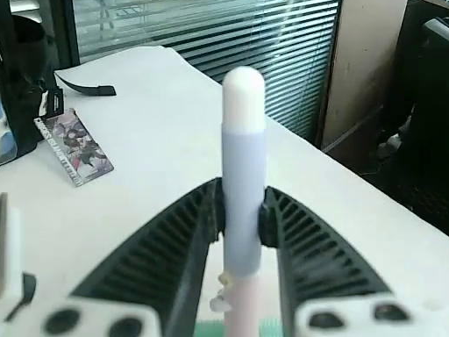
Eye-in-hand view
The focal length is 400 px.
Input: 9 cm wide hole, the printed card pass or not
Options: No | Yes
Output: Yes
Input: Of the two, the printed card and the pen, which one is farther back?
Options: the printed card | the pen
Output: the printed card
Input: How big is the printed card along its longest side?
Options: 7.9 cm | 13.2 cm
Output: 7.9 cm
